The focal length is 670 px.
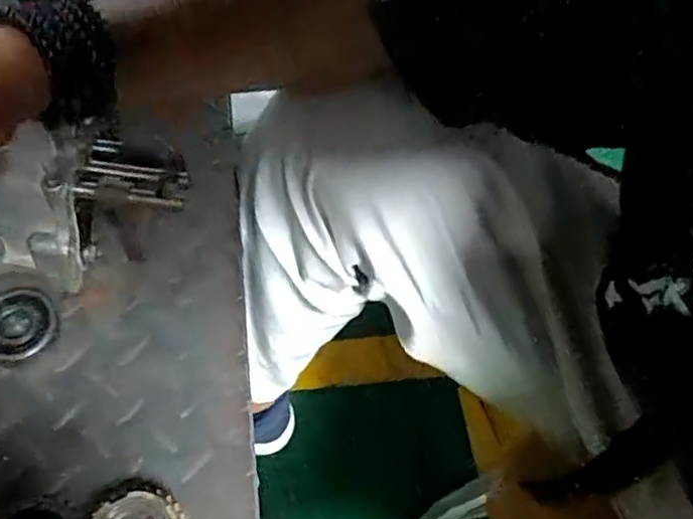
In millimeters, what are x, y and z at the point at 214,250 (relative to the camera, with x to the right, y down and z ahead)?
(-95, -6, 478)

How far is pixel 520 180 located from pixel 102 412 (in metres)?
0.303

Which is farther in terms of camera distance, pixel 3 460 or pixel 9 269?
pixel 9 269

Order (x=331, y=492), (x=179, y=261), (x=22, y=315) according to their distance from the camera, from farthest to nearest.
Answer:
(x=331, y=492) > (x=179, y=261) > (x=22, y=315)

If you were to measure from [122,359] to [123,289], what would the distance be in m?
0.052

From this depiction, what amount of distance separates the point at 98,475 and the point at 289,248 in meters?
0.200

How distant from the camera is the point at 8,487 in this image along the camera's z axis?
0.374 m

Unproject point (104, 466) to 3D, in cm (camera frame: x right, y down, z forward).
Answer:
(-14.5, 12.4, 39.3)

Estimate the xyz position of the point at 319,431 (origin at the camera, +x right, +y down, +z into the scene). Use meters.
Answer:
(-0.043, 0.273, 1.064)

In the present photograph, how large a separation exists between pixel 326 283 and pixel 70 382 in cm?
19.2

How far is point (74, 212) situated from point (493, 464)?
2.036 ft

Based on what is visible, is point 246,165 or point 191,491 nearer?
point 191,491

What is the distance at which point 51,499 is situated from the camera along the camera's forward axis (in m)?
0.376

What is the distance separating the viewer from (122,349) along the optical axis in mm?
437

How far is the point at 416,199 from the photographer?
1.397 ft

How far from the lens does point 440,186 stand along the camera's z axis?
16.69 inches

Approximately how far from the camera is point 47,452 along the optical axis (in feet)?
1.288

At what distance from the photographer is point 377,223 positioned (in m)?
0.434

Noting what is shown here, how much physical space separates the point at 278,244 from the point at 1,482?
234 mm

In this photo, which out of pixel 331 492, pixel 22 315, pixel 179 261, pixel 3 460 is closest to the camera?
pixel 3 460

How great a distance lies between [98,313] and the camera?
0.446 metres

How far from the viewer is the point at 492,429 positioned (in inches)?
32.70

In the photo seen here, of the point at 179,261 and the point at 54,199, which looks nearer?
the point at 54,199
